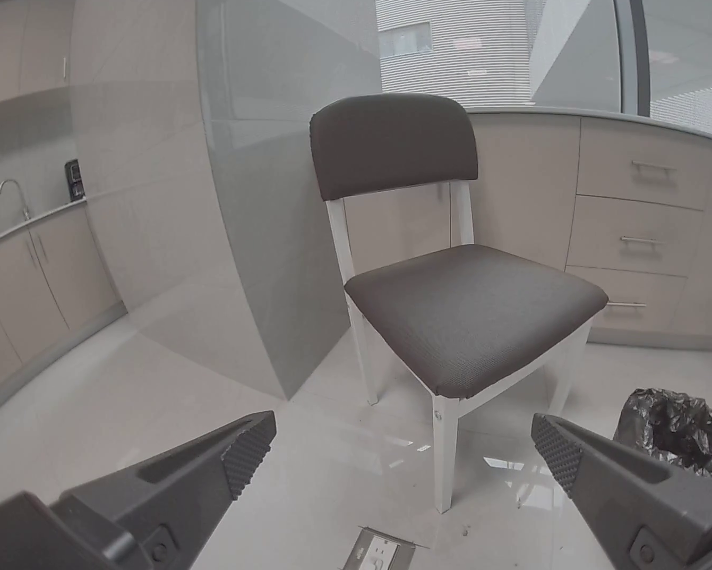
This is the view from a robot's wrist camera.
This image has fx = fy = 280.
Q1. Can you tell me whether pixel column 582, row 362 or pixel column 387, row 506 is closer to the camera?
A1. pixel column 387, row 506

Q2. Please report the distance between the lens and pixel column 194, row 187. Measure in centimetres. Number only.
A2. 59.0

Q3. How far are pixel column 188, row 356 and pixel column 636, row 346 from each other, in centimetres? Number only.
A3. 183.7

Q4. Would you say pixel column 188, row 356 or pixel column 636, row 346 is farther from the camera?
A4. pixel column 188, row 356

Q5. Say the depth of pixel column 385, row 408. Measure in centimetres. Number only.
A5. 77.4

